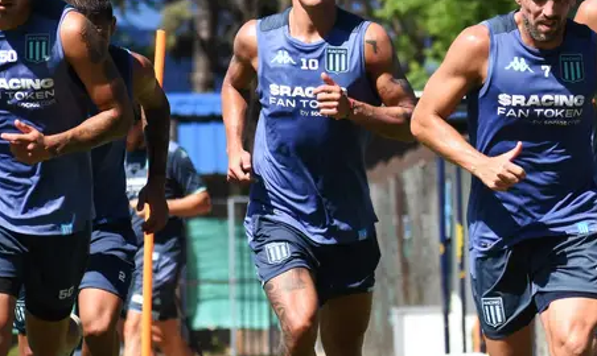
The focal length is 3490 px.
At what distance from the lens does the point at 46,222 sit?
15.9 meters

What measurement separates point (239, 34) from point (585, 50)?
273 centimetres

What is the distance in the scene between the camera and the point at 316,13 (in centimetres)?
1712

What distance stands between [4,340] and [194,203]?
9462 millimetres

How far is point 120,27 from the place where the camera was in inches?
2392

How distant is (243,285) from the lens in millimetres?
50348

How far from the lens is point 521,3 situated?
15.6 m

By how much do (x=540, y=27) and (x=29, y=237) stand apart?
2559mm

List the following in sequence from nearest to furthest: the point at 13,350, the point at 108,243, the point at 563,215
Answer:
the point at 563,215 < the point at 108,243 < the point at 13,350

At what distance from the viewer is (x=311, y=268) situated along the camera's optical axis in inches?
669

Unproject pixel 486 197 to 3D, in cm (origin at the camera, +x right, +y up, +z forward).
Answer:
(86, -9, 1591)

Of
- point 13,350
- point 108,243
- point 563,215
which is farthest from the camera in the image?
point 13,350

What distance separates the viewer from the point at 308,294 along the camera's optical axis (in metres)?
16.6

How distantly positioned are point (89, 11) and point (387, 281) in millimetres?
26232

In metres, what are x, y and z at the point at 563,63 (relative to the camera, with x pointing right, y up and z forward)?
(1.17, 0.50, 15.39)

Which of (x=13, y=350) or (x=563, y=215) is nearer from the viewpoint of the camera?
(x=563, y=215)

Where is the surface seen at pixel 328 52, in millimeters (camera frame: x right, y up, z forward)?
(145, 613, 16951)

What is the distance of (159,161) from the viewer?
59.7 ft

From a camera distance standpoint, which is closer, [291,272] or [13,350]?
[291,272]

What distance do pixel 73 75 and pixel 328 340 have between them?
2427 millimetres

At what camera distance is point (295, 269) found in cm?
1678

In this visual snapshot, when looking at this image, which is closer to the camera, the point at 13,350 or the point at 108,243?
the point at 108,243

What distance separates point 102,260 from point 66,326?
1.70 metres
